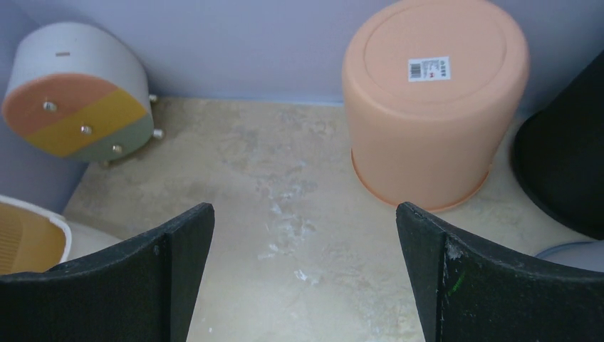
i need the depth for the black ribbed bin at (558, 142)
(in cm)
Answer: 40.5 cm.
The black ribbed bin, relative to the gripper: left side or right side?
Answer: Right.
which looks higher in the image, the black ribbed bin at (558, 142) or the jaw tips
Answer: The black ribbed bin at (558, 142).
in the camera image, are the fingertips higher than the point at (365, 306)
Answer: Yes.
